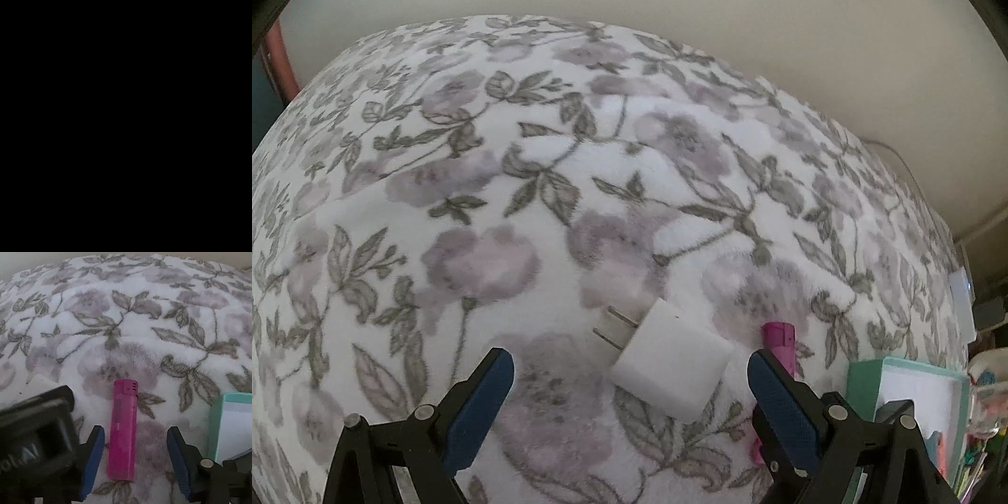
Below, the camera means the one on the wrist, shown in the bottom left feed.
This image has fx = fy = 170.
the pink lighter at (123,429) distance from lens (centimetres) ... 12.8
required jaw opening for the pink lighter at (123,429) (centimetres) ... 2.0
